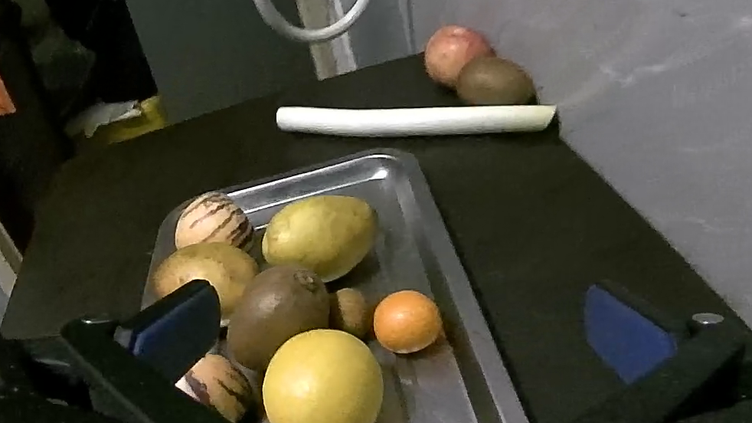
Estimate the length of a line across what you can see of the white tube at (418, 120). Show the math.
True size ≈ 24.2 cm
Opposite edges: (276, 122), (551, 120)
Size in the image = sqrt((551 - 276)^2 + (122 - 120)^2) = 275 px
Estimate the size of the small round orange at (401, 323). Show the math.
True size ≈ 3.5 cm
Opposite edges: (373, 333), (438, 311)
Size in the image = sqrt((438 - 373)^2 + (333 - 311)^2) = 69 px
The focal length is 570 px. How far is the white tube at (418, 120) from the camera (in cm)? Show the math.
Distance = focal length * true size / size in the image = 570 * 24.2 / 275 = 50.2 cm
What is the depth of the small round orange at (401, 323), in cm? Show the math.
Distance = focal length * true size / size in the image = 570 * 3.5 / 69 = 28.9 cm
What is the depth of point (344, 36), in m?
0.878
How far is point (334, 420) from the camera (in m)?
0.223
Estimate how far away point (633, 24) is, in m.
0.307
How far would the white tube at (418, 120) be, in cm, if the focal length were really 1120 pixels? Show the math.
Distance = focal length * true size / size in the image = 1120 * 24.2 / 275 = 98.6 cm
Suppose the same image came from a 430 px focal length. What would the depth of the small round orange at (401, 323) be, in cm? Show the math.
Distance = focal length * true size / size in the image = 430 * 3.5 / 69 = 21.8 cm
